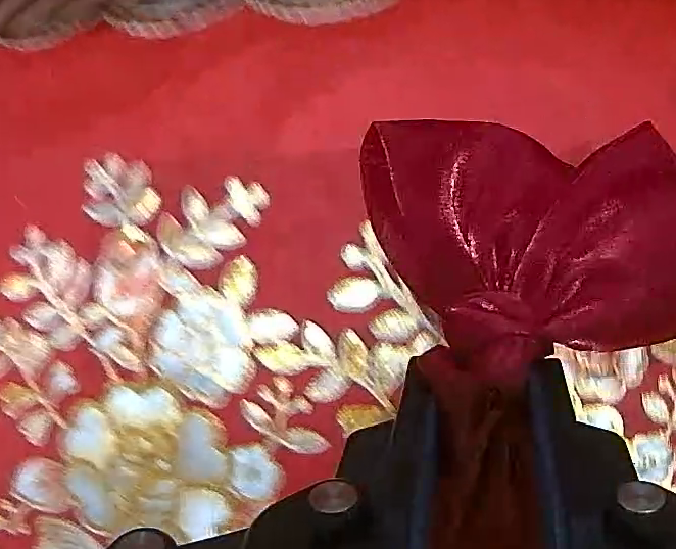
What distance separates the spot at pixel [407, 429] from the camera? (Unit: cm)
9.8
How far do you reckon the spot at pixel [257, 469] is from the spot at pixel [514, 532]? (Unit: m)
0.072
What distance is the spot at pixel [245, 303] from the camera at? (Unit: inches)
6.5
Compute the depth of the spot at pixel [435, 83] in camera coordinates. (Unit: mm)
170
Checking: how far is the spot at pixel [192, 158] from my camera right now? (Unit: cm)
17.4
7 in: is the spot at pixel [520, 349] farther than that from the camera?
nope
